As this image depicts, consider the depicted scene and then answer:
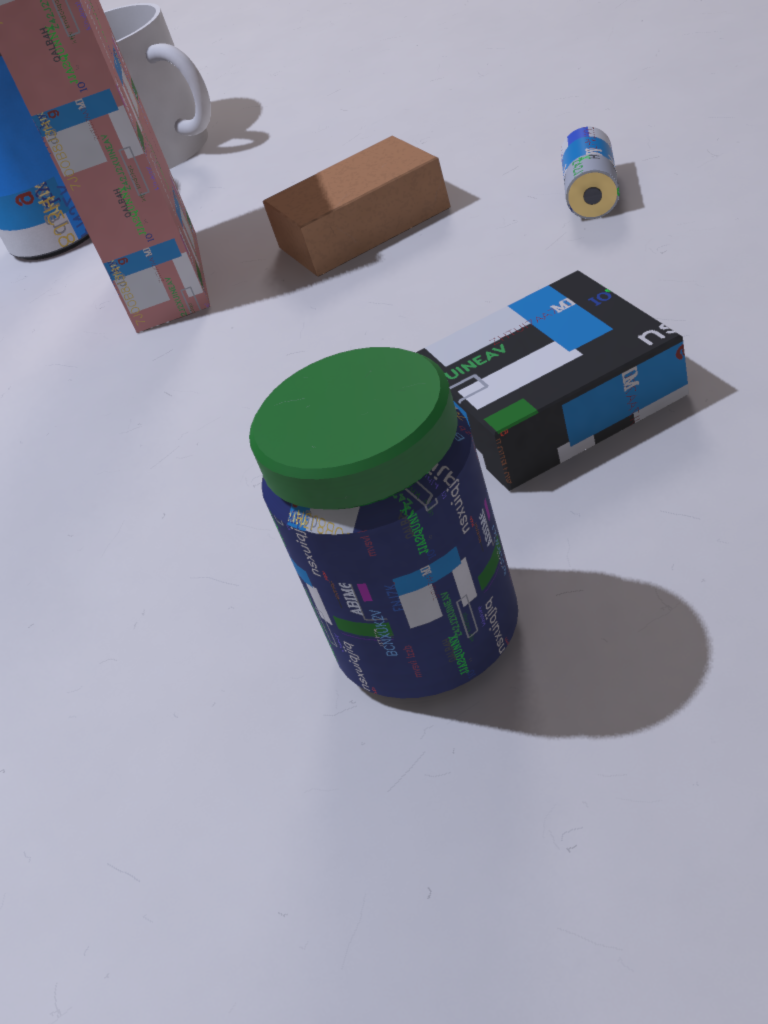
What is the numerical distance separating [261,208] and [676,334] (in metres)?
0.330

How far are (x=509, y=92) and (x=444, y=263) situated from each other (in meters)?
0.198

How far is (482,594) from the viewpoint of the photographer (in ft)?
1.108

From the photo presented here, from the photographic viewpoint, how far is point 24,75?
1.653 ft

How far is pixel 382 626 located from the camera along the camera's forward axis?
13.02 inches

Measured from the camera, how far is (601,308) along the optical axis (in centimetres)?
44.3

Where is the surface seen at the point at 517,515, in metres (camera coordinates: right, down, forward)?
(0.049, 0.001, 0.410)

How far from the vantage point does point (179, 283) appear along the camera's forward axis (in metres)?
0.580

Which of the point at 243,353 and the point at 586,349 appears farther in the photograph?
the point at 243,353

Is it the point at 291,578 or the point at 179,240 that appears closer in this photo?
the point at 291,578

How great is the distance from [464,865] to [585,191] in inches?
13.85

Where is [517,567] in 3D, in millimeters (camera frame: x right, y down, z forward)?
(47, 19, 391)

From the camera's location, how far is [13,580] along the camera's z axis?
1.517 feet

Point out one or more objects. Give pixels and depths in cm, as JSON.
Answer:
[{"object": "box", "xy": [558, 375], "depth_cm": 41.8}]

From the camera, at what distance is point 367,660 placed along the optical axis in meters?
0.345

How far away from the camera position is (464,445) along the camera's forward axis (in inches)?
12.53

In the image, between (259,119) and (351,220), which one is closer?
(351,220)

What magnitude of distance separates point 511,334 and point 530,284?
0.088 metres
